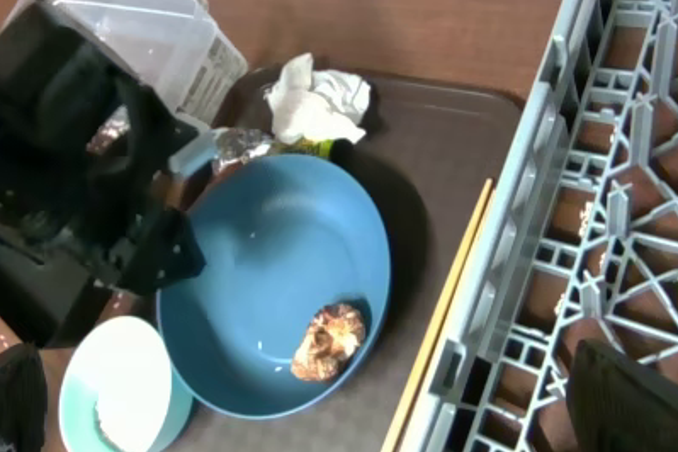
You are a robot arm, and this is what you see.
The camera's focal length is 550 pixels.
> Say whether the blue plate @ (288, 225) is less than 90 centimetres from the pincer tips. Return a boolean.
True
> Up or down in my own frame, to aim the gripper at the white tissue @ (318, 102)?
Down
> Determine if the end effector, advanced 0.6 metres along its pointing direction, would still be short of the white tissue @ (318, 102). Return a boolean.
False
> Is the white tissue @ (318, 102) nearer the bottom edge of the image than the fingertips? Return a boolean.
False
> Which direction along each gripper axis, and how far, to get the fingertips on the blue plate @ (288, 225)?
2.2 centimetres left / 15.5 centimetres down / 34.7 centimetres forward
